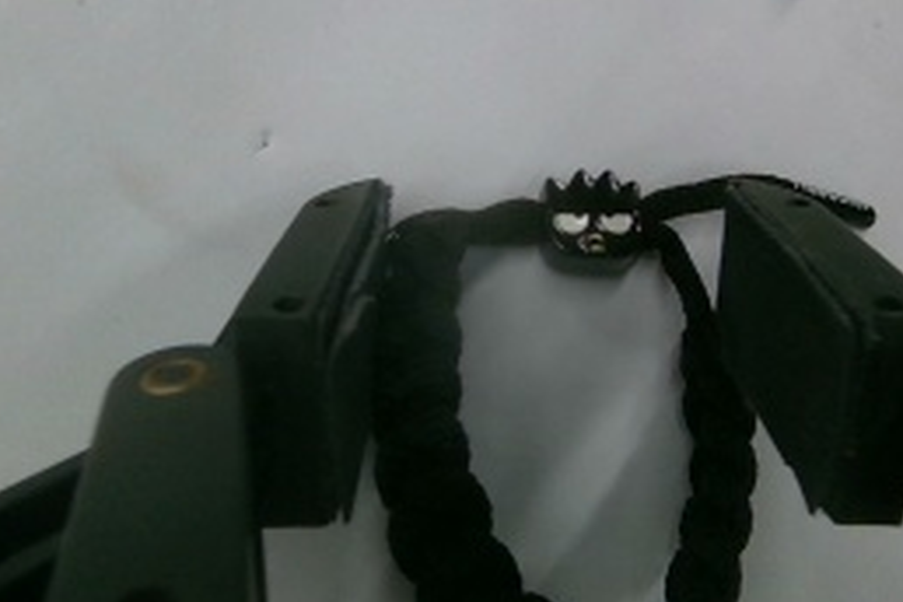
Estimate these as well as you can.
[request] Quick check: width of the small spiky cartoon-face charm (cm)?
[reply] 1.3 centimeters
[request] From this vantage point, how far off is the small spiky cartoon-face charm (cm)?
[reply] 11.0 centimeters
